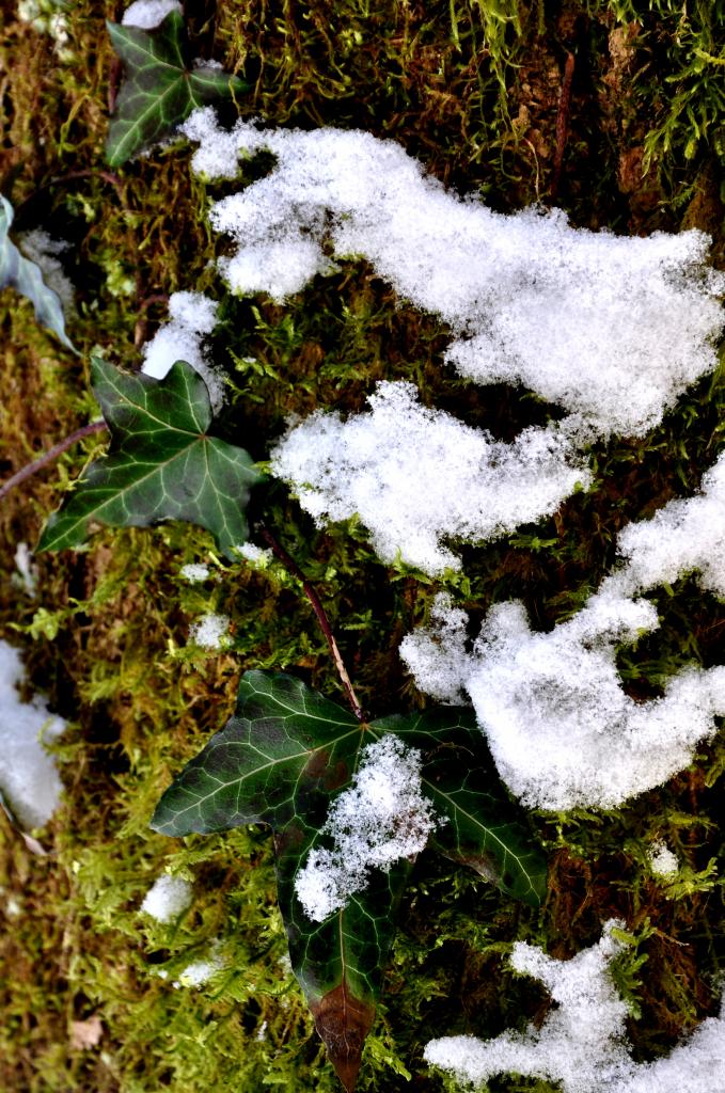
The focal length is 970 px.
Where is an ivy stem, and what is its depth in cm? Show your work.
Position in the image: (318, 613)
Opposite edges: (262, 524), (364, 718)
Span in pixels = sqrt((364 - 262)**2 + (718 - 524)**2) = 219 px
Actual span ~ 4.3 cm
Depth = focal length * actual span / span in pixels = 970 * 4.3 / 219 = 19.0 cm
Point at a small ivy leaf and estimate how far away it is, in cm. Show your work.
Position in the image: (157, 462)
Opposite edges: (44, 528), (242, 449)
Span in pixels = sqrt((242 - 44)**2 + (528 - 449)**2) = 213 px
Actual span ~ 4.2 cm
Depth = focal length * actual span / span in pixels = 970 * 4.2 / 213 = 19.1 cm
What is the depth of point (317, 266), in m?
0.188
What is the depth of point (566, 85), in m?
0.176
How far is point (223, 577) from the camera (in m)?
0.202
